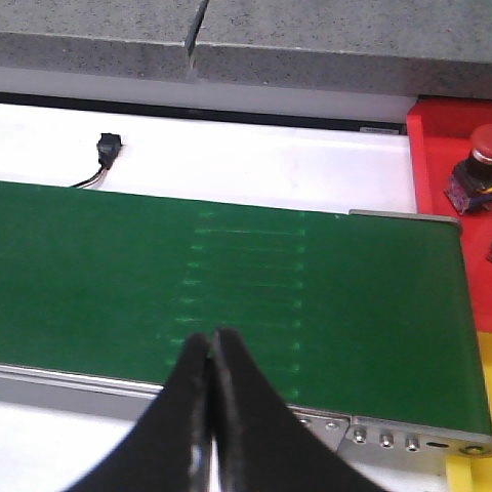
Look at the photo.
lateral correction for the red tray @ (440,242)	Right
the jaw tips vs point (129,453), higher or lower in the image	Higher
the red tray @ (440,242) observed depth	35 cm
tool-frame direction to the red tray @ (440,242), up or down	Down
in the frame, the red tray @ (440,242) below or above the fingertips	Above
